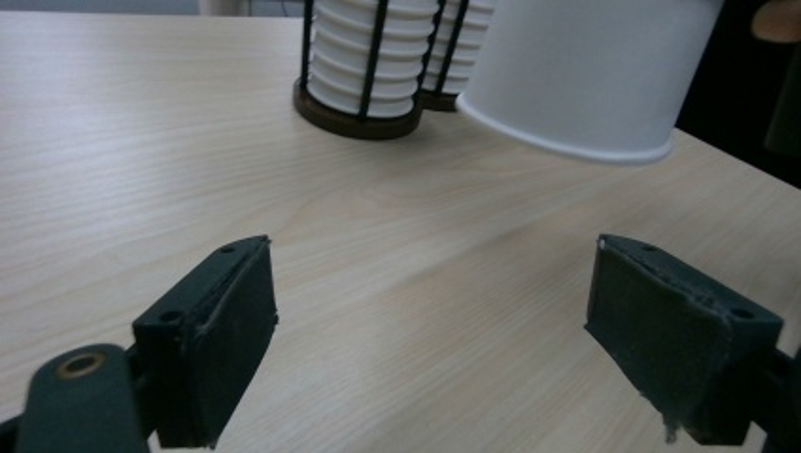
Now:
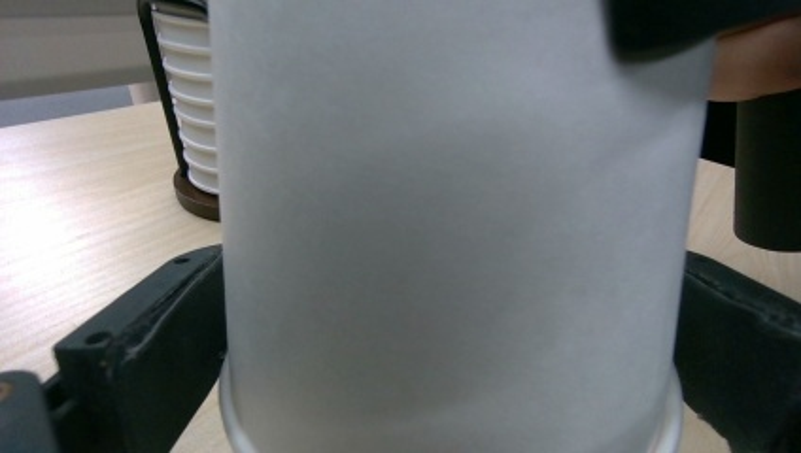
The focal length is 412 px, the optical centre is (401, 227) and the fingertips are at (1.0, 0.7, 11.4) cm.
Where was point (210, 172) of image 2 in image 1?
[339, 90]
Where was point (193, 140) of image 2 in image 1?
[330, 57]
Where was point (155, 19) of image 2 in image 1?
out of view
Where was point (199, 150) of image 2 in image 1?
[332, 66]
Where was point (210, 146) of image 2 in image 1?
[348, 65]
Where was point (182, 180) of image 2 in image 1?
[301, 91]
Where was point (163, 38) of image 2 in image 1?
out of view
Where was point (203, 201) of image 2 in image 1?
[323, 112]
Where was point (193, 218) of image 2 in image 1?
[310, 125]
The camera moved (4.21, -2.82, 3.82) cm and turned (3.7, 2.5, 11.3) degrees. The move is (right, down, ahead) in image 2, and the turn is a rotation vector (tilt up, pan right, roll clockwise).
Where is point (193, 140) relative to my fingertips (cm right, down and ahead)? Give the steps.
In image 1: (330, 57)
Lens distortion: small
Without the rotation = (330, 57) rotated by (-3.7, -2.5, -11.3) degrees = (284, 104)
Shift in x = 284 - 193 = 91 px
Pixels from centre = 284 - 401 = -117 px
Depth = (focal length * move right - pixels from centre * move ahead) / shift = (412 * 4.21 - (-117) * 3.82) / 91 = (1734.52 - (-446.94)) / 91 = 2181.46 / 91 = 24.0 cm
Right of the camera = (x - centre x) * depth / focal length = (193 - 401) * 24.0 / 412 = -12.1 cm
Down from the camera = (y - centre y) * depth / focal length = (140 - 227) * 24.0 / 412 = -5.1 cm
From the fingertips = (right, down, depth) - fingertips = (-12.1, -5.1, 24.0) - (1.0, 0.7, 11.4) = (-13.1, -5.8, 12.6) cm
Would closing now pinch that exact spot? no
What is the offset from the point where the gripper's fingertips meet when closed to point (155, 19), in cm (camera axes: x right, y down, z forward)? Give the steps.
In image 1: out of view, so can't triangulate
Depth ≈ 21.7 cm
Right of the camera ≈ -13.1 cm
Down from the camera ≈ -11.1 cm
From the fingertips = (right, down, depth) - fingertips = (-13.1, -11.1, 21.7) - (1.0, 0.7, 11.4) = (-14.1, -11.8, 10.3) cm
Would closing now pinch that exact spot? no
